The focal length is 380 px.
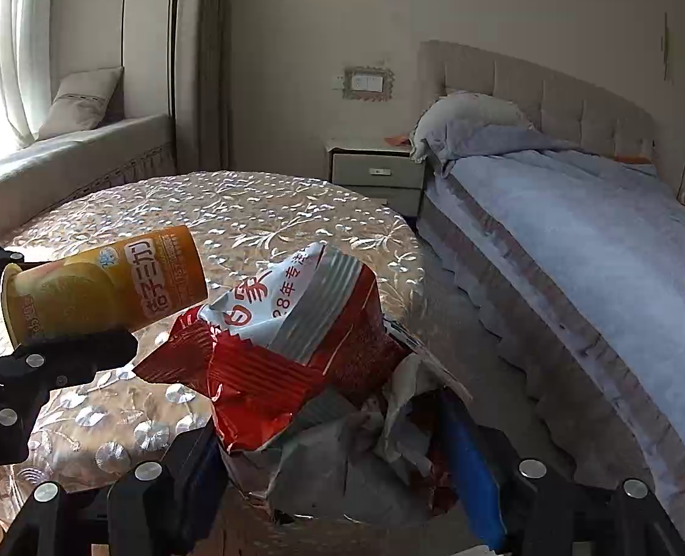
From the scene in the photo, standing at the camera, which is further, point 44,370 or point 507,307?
point 507,307

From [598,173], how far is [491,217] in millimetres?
960

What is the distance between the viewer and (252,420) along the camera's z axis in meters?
0.078

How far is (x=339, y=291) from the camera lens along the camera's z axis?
0.297ft

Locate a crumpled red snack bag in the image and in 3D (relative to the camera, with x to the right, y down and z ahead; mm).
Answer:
[293, 356], at (-11, 18, 84)

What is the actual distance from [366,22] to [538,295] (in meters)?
1.662

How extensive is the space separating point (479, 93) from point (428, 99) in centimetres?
29.0

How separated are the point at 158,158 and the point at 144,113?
12.47 inches

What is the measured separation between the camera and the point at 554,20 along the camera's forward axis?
5.396 feet

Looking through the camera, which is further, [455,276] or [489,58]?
[489,58]

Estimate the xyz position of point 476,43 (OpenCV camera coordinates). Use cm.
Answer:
(75.6, -135.5, 174.7)

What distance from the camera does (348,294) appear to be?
9.0 centimetres

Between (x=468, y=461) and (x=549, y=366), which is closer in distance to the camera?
(x=468, y=461)

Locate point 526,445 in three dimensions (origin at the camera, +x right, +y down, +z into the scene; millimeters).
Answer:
(460, 408, 787)

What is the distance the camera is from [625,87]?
1.838 m

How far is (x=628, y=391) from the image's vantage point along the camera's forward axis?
52.7 cm

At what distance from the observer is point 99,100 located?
4.202 ft

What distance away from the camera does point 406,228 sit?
53.8cm
